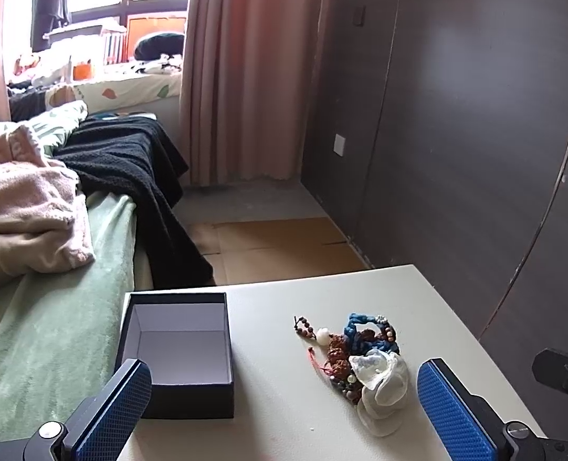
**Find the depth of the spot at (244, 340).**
34.0 centimetres

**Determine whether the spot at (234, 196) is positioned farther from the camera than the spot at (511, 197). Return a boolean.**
true

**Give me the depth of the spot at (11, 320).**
29.4 centimetres

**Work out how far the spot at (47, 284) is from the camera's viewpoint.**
36.8 centimetres

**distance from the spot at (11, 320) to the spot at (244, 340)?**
31.2 centimetres

